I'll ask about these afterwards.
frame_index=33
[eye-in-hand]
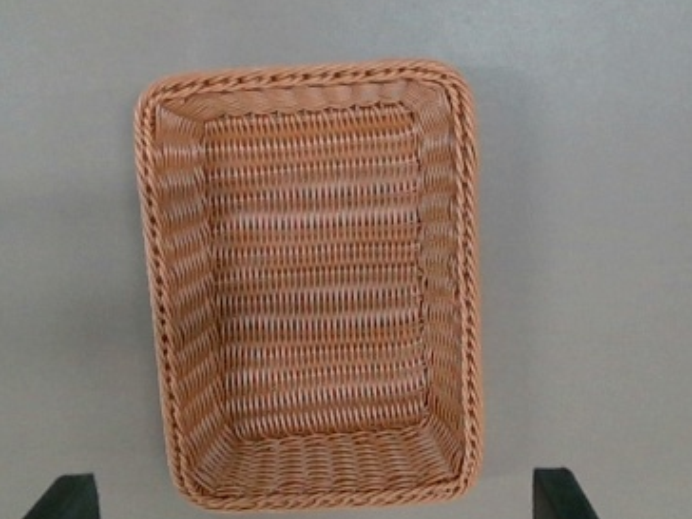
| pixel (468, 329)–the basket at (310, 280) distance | 13.5 centimeters. |
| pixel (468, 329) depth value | 54.9 centimeters. |
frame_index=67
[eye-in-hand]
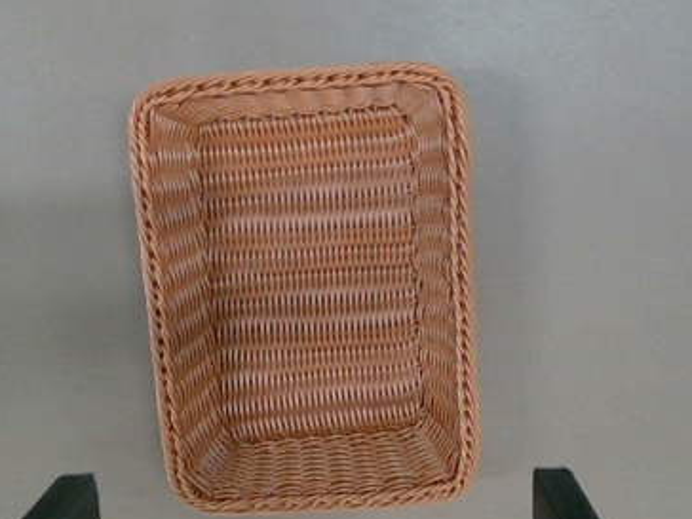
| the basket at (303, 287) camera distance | 60.4 centimeters. |
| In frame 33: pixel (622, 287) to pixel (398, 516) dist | 27.1 centimeters. |
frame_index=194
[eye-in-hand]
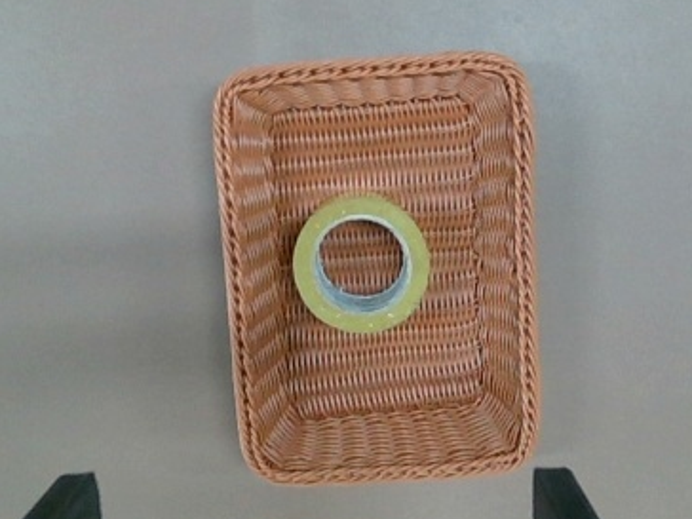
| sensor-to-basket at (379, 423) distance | 65.9 centimeters. |
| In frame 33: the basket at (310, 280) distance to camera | 60.1 centimeters. |
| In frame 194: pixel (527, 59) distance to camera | 59.5 centimeters. |
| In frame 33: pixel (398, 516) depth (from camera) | 64.3 centimeters. |
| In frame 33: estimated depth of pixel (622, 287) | 59.2 centimeters. |
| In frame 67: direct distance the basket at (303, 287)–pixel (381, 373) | 9.7 centimeters. |
